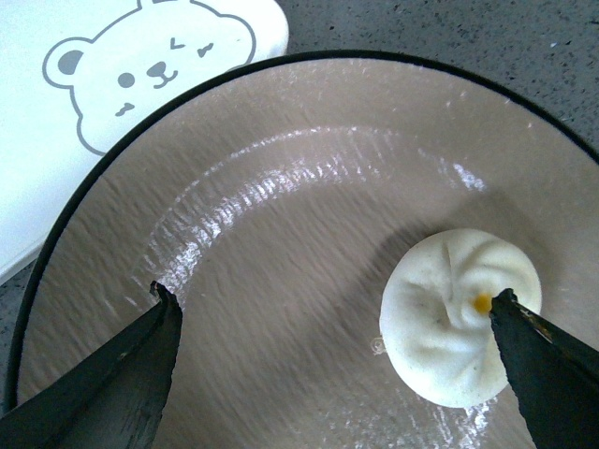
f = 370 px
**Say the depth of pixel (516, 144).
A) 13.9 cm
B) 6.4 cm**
A) 13.9 cm

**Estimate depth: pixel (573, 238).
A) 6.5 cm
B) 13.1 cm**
B) 13.1 cm

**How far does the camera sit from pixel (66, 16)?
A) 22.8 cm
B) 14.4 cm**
A) 22.8 cm

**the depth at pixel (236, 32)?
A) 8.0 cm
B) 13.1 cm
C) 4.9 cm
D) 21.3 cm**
D) 21.3 cm

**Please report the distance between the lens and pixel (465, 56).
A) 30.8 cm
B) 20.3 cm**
B) 20.3 cm

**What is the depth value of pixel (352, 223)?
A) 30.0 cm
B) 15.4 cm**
B) 15.4 cm

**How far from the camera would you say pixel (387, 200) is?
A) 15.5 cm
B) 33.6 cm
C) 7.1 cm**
A) 15.5 cm

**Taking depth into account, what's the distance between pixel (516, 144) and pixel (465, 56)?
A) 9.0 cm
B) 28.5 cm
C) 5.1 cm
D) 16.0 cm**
A) 9.0 cm

